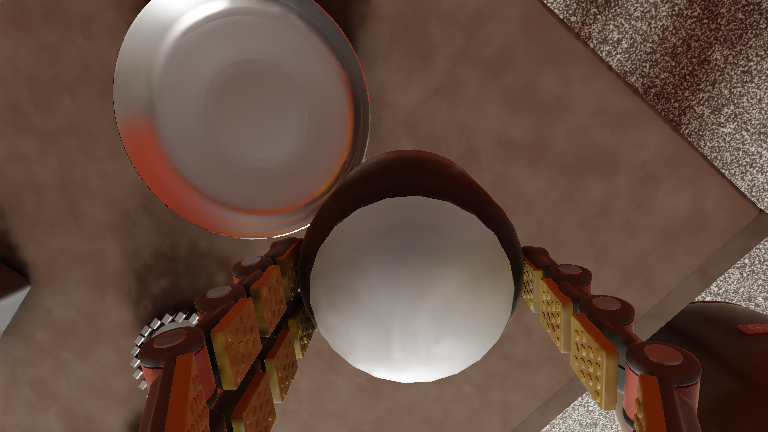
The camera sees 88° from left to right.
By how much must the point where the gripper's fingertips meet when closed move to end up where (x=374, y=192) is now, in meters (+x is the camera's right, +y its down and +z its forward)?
(-0.015, -0.039, -0.017)

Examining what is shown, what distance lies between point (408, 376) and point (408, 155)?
95mm

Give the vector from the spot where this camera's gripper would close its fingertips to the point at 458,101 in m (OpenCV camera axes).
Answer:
(0.088, -0.183, 0.371)

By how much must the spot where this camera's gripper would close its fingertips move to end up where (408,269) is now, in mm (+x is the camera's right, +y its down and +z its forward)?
(-2, -11, -22)

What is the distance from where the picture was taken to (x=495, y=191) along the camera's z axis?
56.7cm

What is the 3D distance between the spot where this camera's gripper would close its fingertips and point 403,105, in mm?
416

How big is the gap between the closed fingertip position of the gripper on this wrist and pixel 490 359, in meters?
0.536

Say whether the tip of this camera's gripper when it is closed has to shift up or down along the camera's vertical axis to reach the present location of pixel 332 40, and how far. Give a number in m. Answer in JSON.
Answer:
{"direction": "up", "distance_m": 0.244}

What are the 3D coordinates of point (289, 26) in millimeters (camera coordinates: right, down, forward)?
(-118, -237, 504)

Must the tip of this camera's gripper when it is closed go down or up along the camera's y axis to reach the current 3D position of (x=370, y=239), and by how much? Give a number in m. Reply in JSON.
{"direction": "up", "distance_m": 0.022}

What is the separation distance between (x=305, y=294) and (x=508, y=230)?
0.084 m

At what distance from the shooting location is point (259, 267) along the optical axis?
145 mm

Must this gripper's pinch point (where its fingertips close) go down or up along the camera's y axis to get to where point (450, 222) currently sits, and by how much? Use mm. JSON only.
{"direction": "up", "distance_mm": 28}

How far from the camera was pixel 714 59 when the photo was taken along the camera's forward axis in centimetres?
121.8

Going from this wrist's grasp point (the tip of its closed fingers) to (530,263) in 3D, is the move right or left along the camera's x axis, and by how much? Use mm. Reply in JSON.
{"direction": "right", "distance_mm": 46}

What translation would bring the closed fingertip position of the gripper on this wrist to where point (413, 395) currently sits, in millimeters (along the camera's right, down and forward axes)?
(37, 265, 496)

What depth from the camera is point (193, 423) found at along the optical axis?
7.7 cm

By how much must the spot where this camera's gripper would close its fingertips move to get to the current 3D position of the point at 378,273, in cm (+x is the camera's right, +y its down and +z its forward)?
(-1.3, -1.0, -2.2)

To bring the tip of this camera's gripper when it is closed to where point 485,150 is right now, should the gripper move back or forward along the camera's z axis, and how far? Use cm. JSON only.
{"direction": "forward", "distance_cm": 38.7}

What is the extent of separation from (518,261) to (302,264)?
0.085 metres
